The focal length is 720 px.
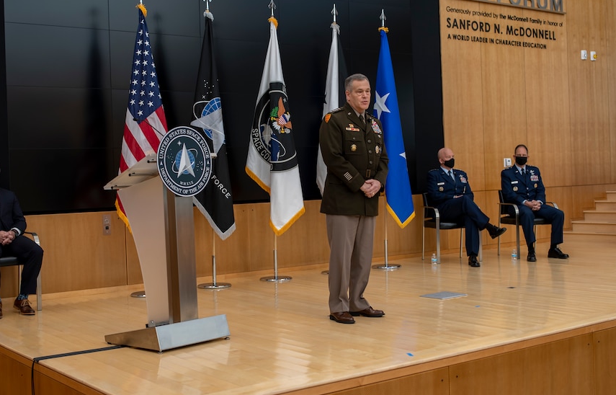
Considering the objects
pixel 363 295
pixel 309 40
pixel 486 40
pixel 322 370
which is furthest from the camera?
pixel 486 40

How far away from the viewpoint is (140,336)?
382cm

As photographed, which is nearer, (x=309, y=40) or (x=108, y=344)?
(x=108, y=344)

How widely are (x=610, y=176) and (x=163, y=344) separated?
26.7 feet

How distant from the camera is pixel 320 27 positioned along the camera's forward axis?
24.3ft

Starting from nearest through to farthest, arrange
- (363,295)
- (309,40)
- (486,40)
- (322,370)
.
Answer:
1. (322,370)
2. (363,295)
3. (309,40)
4. (486,40)

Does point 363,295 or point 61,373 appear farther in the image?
point 363,295

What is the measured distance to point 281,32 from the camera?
7157 mm

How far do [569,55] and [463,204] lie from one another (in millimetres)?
3825

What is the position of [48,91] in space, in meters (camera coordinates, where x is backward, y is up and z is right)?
(-5.99, 0.88, -2.15)

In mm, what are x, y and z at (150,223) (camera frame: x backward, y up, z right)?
(-3842, -136, -839)

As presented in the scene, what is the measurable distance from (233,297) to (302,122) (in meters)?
2.24

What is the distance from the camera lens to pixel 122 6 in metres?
6.33

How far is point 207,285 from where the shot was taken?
634cm

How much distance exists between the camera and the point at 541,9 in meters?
9.38

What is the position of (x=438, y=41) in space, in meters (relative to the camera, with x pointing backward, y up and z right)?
(-8.36, 1.82, 1.52)

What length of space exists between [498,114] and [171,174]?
246 inches

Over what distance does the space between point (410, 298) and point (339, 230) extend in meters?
1.17

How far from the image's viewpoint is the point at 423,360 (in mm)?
3303

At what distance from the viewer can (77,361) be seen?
11.8ft

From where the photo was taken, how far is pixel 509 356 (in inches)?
140

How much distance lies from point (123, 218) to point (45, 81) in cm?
131

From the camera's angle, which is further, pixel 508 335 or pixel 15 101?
pixel 15 101
